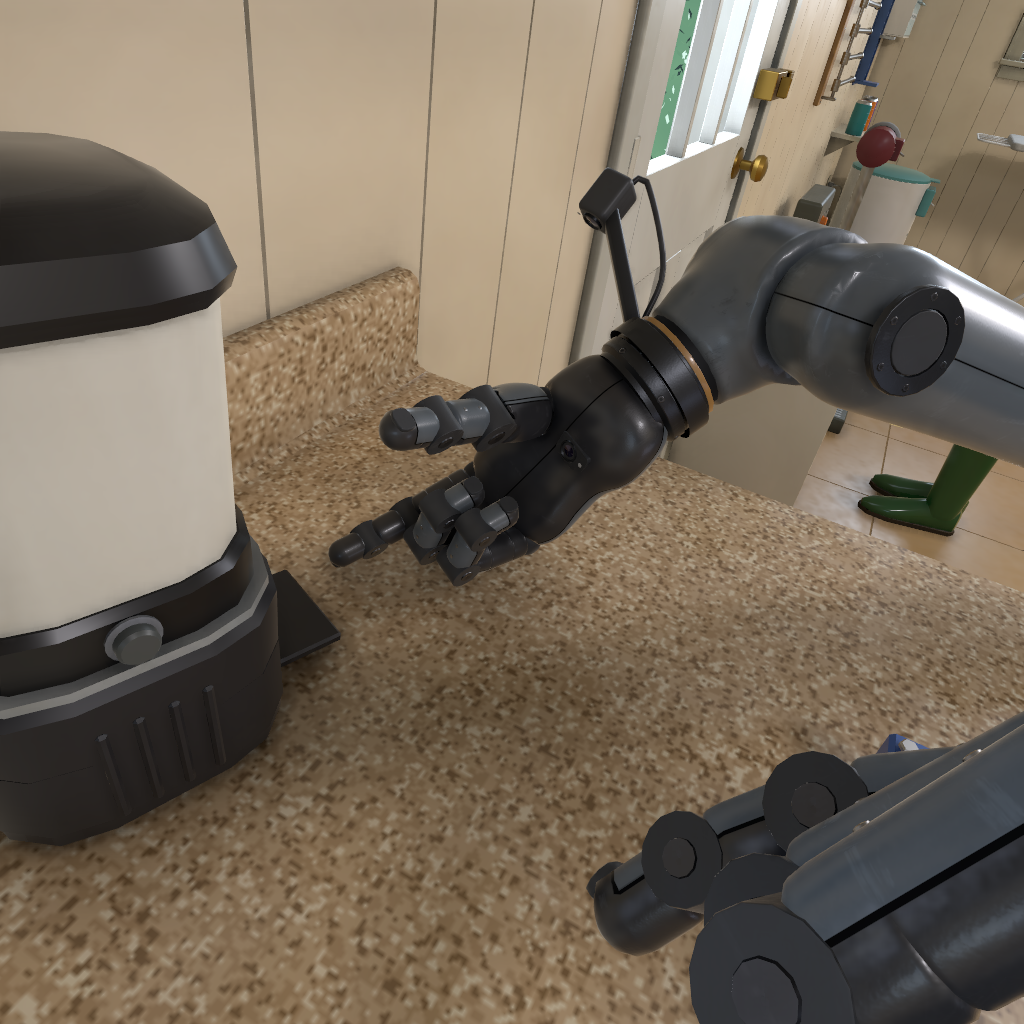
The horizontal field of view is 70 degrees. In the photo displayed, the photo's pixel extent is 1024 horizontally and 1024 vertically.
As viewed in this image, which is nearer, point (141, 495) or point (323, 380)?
point (141, 495)

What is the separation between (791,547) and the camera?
0.482 meters

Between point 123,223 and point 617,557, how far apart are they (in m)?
0.329

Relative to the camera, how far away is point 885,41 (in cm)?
346.9

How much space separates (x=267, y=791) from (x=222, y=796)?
1.7cm

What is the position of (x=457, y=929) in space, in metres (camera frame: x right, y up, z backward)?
(-0.020, -0.152, -0.266)

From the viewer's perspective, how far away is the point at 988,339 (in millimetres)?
297

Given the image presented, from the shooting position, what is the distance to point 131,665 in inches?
9.47

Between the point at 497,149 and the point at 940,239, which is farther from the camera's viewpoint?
the point at 940,239

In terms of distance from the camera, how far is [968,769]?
0.231ft

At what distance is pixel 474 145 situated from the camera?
61.0 centimetres

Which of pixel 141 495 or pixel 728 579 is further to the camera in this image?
pixel 728 579

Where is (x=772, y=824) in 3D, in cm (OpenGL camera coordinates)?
(4.3, -5.1, -11.9)

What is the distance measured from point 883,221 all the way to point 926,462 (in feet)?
4.880

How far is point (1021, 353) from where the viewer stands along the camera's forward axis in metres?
0.307

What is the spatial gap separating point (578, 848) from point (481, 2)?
0.575 m

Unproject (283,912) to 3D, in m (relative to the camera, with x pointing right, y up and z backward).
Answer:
(-0.082, -0.144, -0.263)

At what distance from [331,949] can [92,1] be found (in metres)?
0.386

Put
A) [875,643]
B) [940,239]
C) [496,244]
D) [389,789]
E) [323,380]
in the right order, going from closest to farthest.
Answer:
[389,789], [875,643], [323,380], [496,244], [940,239]

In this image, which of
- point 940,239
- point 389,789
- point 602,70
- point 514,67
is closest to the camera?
point 389,789

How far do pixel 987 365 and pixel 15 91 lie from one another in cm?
40.9

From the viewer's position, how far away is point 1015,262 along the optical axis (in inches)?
143.84

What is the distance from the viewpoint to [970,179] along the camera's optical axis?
357.5cm
